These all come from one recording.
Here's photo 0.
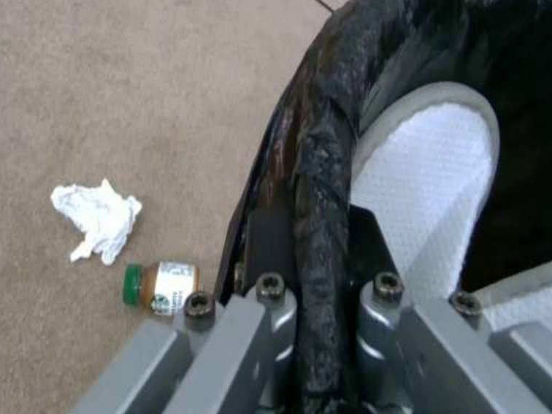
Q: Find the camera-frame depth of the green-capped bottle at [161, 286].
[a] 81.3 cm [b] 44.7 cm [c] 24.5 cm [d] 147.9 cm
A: b
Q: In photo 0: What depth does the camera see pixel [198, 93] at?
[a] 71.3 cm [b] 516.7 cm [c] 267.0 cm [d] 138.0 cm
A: a
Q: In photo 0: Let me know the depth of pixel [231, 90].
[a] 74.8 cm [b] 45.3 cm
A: a
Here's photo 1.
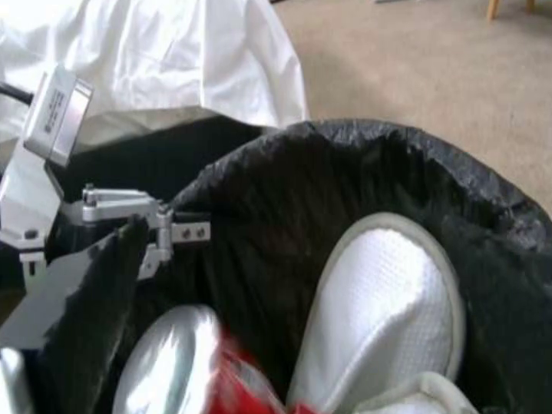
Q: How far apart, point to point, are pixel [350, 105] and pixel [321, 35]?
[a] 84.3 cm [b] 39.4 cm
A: a
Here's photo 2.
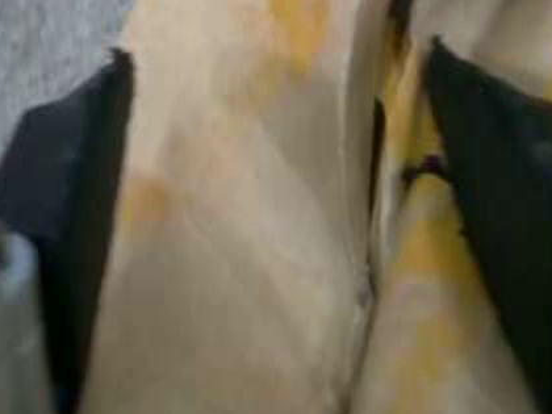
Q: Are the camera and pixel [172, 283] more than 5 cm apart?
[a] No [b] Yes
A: b
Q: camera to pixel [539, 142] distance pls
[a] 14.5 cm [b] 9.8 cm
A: b
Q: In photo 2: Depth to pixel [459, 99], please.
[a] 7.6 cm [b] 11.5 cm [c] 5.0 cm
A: b
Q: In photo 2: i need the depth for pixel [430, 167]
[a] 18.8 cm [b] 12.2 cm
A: b
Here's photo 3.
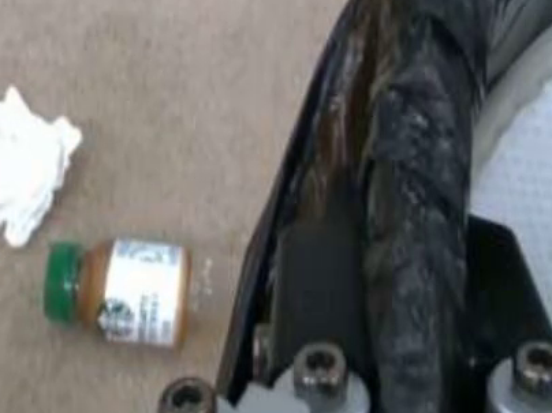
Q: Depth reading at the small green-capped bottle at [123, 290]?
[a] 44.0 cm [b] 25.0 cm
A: a
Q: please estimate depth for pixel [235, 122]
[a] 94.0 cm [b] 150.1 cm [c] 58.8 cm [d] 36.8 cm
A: c
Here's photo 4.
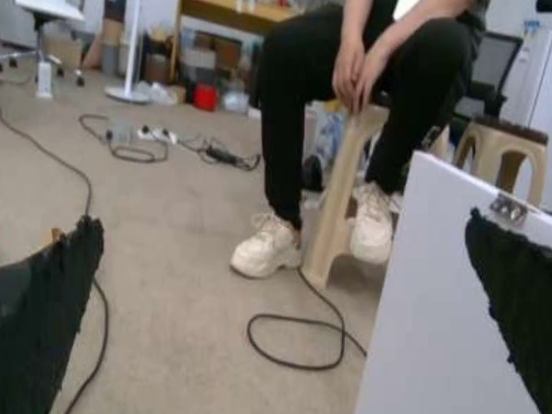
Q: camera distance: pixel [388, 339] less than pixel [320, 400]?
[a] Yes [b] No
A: a
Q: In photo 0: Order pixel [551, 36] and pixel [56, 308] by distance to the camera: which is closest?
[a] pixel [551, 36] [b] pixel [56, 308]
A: a
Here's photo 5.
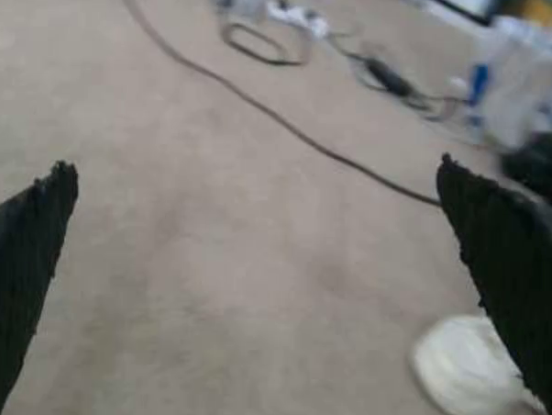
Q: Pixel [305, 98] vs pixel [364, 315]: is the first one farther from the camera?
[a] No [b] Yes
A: b
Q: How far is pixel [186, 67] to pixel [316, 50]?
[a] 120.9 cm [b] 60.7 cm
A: b
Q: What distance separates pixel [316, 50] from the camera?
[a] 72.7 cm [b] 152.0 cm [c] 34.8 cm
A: b
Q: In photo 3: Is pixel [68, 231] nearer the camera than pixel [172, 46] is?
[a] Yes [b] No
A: a
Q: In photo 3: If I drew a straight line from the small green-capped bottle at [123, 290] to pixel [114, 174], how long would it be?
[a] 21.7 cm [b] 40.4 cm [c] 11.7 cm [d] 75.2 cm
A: c
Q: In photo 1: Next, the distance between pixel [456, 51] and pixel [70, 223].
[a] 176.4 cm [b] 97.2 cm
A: a
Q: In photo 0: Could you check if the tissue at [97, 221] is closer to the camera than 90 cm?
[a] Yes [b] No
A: a
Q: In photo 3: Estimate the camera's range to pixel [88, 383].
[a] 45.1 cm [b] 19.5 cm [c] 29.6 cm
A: a
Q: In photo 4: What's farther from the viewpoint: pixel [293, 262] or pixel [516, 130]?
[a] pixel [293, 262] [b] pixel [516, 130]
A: b
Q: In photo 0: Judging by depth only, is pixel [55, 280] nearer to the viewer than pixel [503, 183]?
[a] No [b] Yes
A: a
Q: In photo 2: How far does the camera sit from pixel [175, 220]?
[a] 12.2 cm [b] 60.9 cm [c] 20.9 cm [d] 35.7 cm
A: a
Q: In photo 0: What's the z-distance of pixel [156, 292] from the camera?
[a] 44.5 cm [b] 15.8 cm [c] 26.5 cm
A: a
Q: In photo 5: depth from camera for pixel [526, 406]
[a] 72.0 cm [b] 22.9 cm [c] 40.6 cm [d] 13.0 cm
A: a
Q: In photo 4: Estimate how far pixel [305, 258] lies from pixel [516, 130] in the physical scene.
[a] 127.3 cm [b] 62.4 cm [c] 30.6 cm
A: a
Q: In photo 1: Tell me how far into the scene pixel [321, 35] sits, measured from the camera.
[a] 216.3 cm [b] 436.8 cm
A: a
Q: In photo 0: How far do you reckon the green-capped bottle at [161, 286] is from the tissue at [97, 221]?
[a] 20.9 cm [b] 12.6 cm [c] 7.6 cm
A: b
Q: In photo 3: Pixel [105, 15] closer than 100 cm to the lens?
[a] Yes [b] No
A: a
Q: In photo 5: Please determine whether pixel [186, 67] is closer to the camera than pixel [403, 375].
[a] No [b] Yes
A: a
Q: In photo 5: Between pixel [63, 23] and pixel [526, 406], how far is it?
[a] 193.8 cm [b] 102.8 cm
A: b
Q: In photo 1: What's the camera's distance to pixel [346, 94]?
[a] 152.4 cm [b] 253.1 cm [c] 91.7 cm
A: a
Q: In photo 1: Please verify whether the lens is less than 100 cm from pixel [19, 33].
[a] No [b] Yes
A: b
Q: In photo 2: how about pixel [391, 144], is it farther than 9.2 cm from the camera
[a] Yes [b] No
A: a
